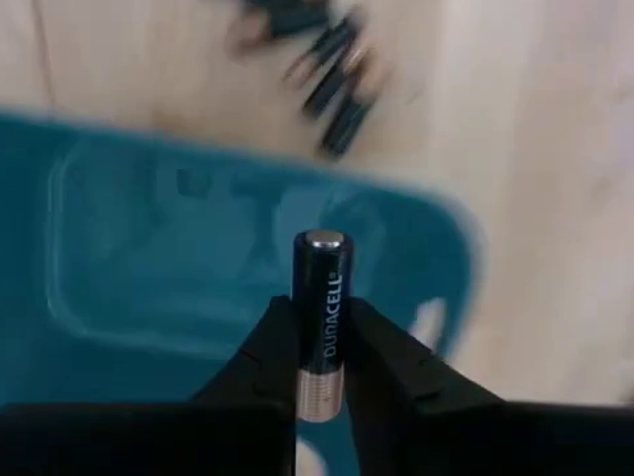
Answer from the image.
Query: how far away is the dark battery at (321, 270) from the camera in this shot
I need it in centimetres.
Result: Somewhere near 9.1 cm.
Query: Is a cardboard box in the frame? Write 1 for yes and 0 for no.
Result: 0
